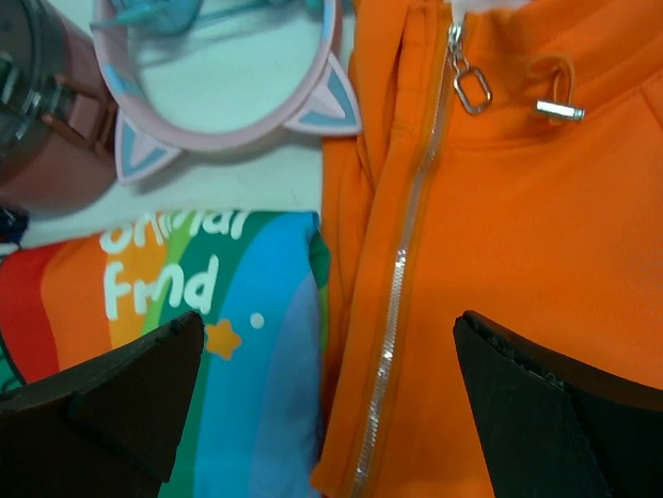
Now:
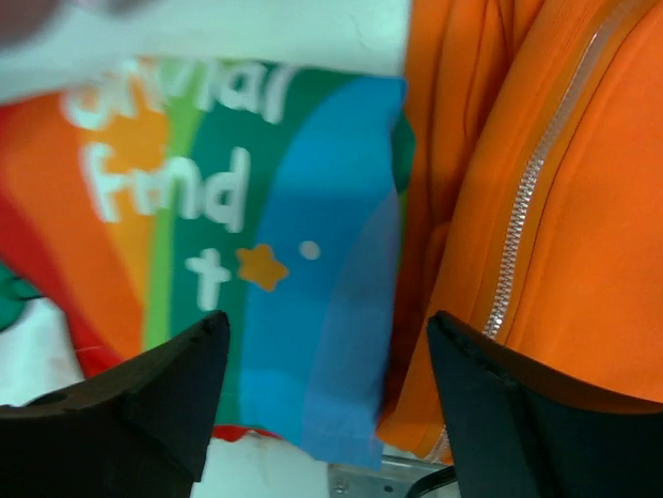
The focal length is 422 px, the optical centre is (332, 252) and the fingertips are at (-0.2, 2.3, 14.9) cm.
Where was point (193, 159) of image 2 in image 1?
[181, 266]
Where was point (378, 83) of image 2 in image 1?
[300, 215]
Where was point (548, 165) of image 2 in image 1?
[409, 255]
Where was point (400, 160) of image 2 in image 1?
[319, 264]
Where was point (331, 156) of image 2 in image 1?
[270, 256]
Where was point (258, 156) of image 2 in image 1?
[224, 260]
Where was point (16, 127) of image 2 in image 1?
[62, 255]
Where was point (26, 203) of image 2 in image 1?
[53, 306]
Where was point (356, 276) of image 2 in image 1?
[289, 338]
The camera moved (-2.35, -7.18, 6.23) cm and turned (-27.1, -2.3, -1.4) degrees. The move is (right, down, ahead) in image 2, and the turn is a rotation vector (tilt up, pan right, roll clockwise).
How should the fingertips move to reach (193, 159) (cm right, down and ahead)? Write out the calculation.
In image 1: (181, 266)
Lens distortion: small
With the camera's turn undone = (181, 266) rotated by (27.1, 2.3, 1.4) degrees = (188, 51)
Shift in y = 51 - 159 = -108 px
Pixels from centre = 51 - 252 = -201 px
Depth = (focal length * move down - pixels from centre * move ahead) / shift = (422 * (-7.18) - (-201) * 6.23) / (-108) = (-3029.96 - (-1252.23)) / (-108) = -1777.73 / (-108) = 16.5 cm
Right of the camera = (x - centre x) * depth / focal length = (193 - 332) * 16.5 / 422 = -5.4 cm
Down from the camera = (y - centre y) * depth / focal length = (159 - 252) * 16.5 / 422 = -3.6 cm
From the fingertips = (right, down, depth) - fingertips = (-5.4, -3.6, 16.5) - (-0.2, 2.3, 14.9) = (-5.2, -5.9, 1.6) cm
Between the fingers? no
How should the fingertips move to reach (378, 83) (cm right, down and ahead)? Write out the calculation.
In image 1: (300, 215)
Lens distortion: small
With the camera's turn undone = (300, 215) rotated by (27.1, 2.3, 1.4) degrees = (317, -13)
Shift in y = -13 - 83 = -96 px
Pixels from centre = -13 - 252 = -265 px
Depth = (focal length * move down - pixels from centre * move ahead) / shift = (422 * (-7.18) - (-265) * 6.23) / (-96) = (-3029.96 - (-1650.95)) / (-96) = -1379.01 / (-96) = 14.4 cm
Right of the camera = (x - centre x) * depth / focal length = (378 - 332) * 14.4 / 422 = 1.6 cm
Down from the camera = (y - centre y) * depth / focal length = (83 - 252) * 14.4 / 422 = -5.8 cm
From the fingertips = (right, down, depth) - fingertips = (1.6, -5.8, 14.4) - (-0.2, 2.3, 14.9) = (1.8, -8.1, -0.5) cm
Between the fingers? no
